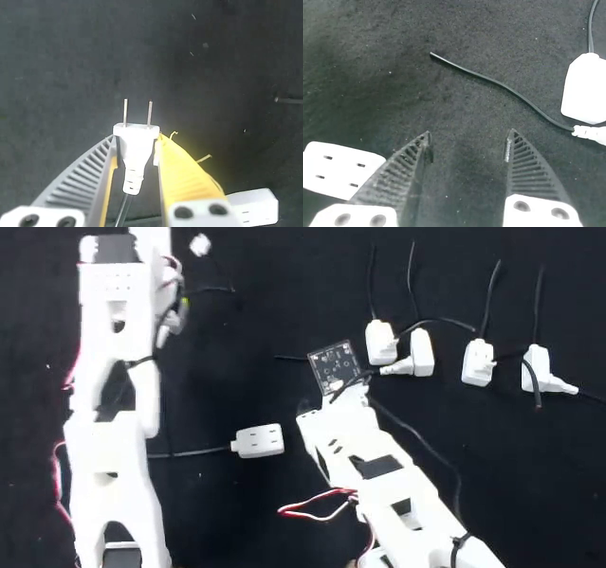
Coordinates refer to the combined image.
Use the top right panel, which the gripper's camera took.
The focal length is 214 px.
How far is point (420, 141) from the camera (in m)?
0.117
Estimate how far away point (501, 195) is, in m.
0.145
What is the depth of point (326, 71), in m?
0.174
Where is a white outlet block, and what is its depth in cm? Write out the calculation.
Location: (336, 170)
Edge pixels: (335, 197), (346, 147)
Size in pixels = √((346 − 335)² + (197 − 147)²) = 51 px
Real size ≈ 3.0 cm
Depth = focal length × real size ÷ size in pixels = 214 × 3.0 ÷ 51 = 12.6 cm
